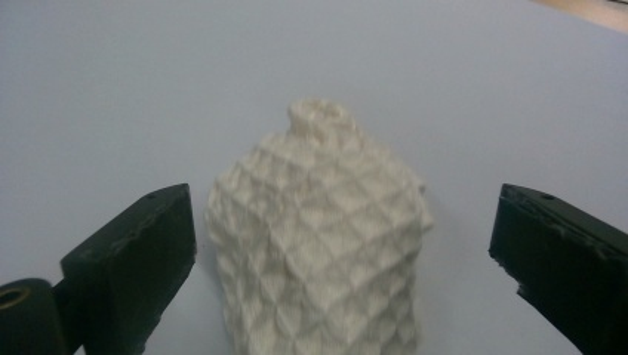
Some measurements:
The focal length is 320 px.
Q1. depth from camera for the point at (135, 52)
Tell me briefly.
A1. Estimated at 25.6 cm.

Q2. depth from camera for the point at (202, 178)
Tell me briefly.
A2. Estimated at 19.3 cm.

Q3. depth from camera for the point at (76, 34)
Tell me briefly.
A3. Estimated at 26.6 cm.

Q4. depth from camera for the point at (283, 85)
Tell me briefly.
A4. Estimated at 24.0 cm.

